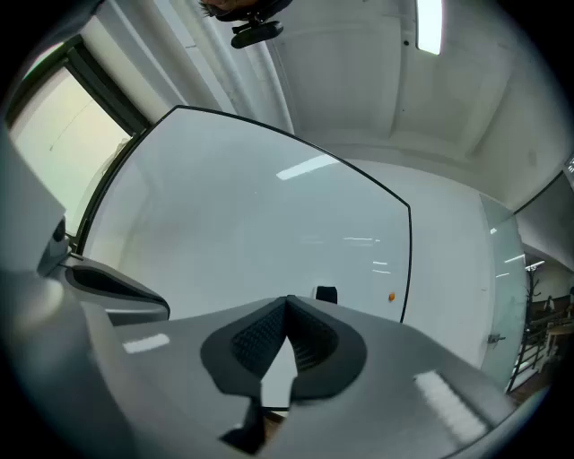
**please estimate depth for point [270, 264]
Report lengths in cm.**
32.4 cm

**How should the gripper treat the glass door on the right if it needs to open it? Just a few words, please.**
Pull or push the handle gently.

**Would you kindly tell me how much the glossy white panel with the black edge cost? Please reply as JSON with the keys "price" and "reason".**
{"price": null, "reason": "The price cannot be determined from the photo."}

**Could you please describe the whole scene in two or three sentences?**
A wide-angle view from behind a grey gripper with dark, textured fingers shows a large, glossy white panel with a thin black edge, which looks like a whiteboard. A small dark item and a small orange item are visible against its lower part. There is a dark-framed window on the left, a glass door on the right, and a white ceiling with a bright light above.

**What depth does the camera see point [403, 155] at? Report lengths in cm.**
142.1 cm

